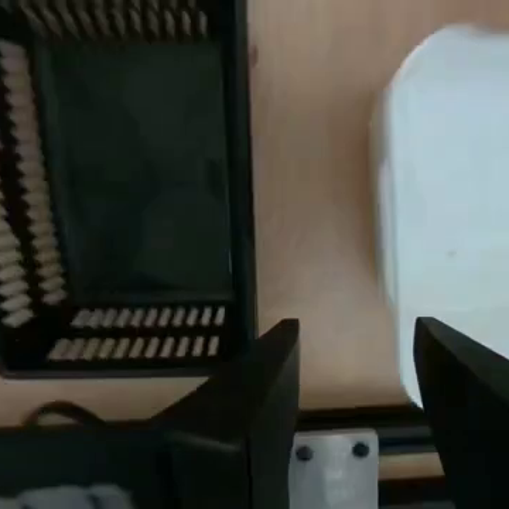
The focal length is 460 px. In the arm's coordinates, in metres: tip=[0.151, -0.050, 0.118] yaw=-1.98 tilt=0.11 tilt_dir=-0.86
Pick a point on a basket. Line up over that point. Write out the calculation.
Basket: at (91, 96)
Where the gripper would land: (320, 225)
Gap right in the image ≈ -0.109 m
Gap up in the image ≈ 0.062 m
Image right, in the arm's axes = (cos(yaw), sin(yaw)) = (cos(-1.98), sin(-1.98)) = (-0.398, -0.917)
Image up, in the arm's axes = (-sin(yaw), cos(yaw)) = (0.917, -0.398)
Move = gap right * image right + gap up * image up = -0.109 * (-0.398, -0.917) + 0.062 * (0.917, -0.398) = (0.100, 0.075) m
Target = tip + move = (0.151, -0.050) + (0.100, 0.075) = (0.251, 0.025) m
Distance to move = sqrt(0.100^2 + 0.075^2) = 0.125 m
Already lined up (within 0.02 m)? 0.125 >= 0.02, so no
